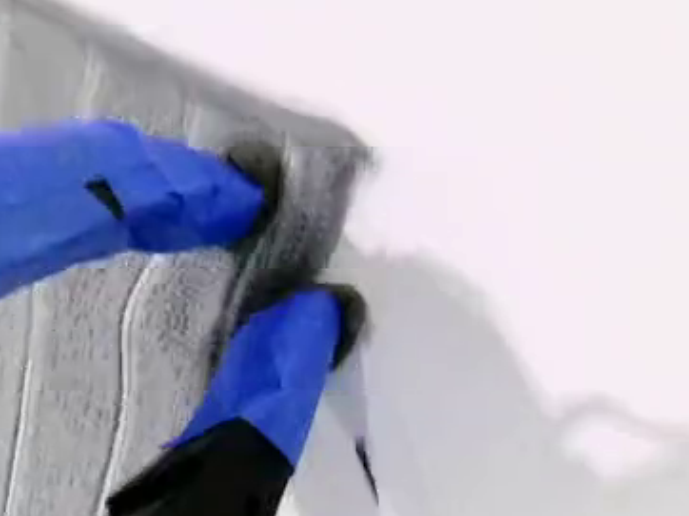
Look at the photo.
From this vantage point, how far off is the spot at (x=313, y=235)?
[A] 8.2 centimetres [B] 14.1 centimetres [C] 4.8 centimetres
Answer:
B
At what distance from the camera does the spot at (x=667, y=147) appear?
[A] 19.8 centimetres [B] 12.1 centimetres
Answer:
B
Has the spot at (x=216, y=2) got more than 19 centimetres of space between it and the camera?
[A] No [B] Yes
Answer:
A
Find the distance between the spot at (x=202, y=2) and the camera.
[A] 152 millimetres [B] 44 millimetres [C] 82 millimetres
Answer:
A
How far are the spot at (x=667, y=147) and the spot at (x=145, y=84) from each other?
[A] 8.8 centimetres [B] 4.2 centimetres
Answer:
A
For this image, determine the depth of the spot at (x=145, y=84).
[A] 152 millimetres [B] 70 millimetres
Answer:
A
